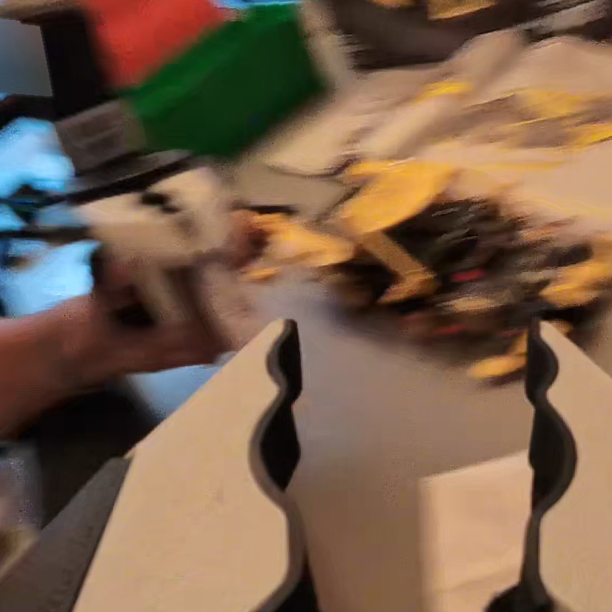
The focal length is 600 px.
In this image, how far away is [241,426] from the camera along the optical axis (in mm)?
100

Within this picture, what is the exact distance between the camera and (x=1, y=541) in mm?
395

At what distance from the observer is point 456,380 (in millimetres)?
333

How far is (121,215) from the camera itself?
11.37 inches

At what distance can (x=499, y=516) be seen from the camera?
24.2cm

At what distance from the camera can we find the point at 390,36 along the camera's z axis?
2.469 feet

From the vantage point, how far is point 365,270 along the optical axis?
42.6cm

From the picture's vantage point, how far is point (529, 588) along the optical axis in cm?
6.4
